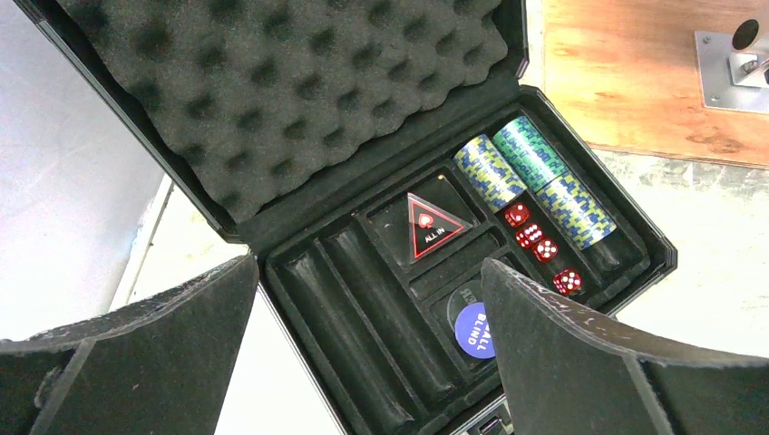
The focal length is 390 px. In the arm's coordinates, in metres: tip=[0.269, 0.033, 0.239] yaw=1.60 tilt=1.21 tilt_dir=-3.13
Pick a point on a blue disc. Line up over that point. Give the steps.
Blue disc: at (471, 325)
Spot straight below the gripper: (366, 314)
Offset right in the image ≈ 0.093 m
Offset up in the image ≈ -0.009 m
Image right, in the arm's axes = (cos(yaw), sin(yaw)) = (cos(1.60), sin(1.60)) = (-0.029, 1.000)
Image up, in the arm's axes = (-sin(yaw), cos(yaw)) = (-1.000, -0.029)
Move = offset right · image right + offset up · image up = 0.093 · (-0.029, 1.000) + (-0.009) · (-1.000, -0.029) = (0.006, 0.093) m
Goal = tip + move = (0.269, 0.033) + (0.006, 0.093) = (0.275, 0.126) m
Length of the move = √(0.006² + 0.093²) = 0.093 m
Already lined up (within 0.02 m)? 0.093 ≥ 0.02, so no
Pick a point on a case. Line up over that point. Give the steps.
Case: at (361, 301)
Spot straight below the gripper: (366, 314)
Offset right in the image ≈ -0.005 m
Offset up in the image ≈ 0.012 m
Image right, in the arm's axes = (cos(yaw), sin(yaw)) = (cos(1.60), sin(1.60)) = (-0.029, 1.000)
Image up, in the arm's axes = (-sin(yaw), cos(yaw)) = (-1.000, -0.029)
Move = offset right · image right + offset up · image up = -0.005 · (-0.029, 1.000) + 0.012 · (-1.000, -0.029) = (-0.012, -0.005) m
Goal = tip + move = (0.269, 0.033) + (-0.012, -0.005) = (0.257, 0.028) m
Length of the move = √((-0.012)² + (-0.005)²) = 0.013 m
Already lined up (within 0.02 m)? 0.013 < 0.02, so yes
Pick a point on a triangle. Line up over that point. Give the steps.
Triangle: at (436, 227)
Spot straight below the gripper: (366, 314)
Offset right in the image ≈ 0.065 m
Offset up in the image ≈ 0.082 m
Image right, in the arm's axes = (cos(yaw), sin(yaw)) = (cos(1.60), sin(1.60)) = (-0.029, 1.000)
Image up, in the arm's axes = (-sin(yaw), cos(yaw)) = (-1.000, -0.029)
Move = offset right · image right + offset up · image up = 0.065 · (-0.029, 1.000) + 0.082 · (-1.000, -0.029) = (-0.084, 0.063) m
Goal = tip + move = (0.269, 0.033) + (-0.084, 0.063) = (0.185, 0.096) m
Length of the move = √((-0.084)² + 0.063²) = 0.105 m
Already lined up (within 0.02 m)? 0.105 ≥ 0.02, so no
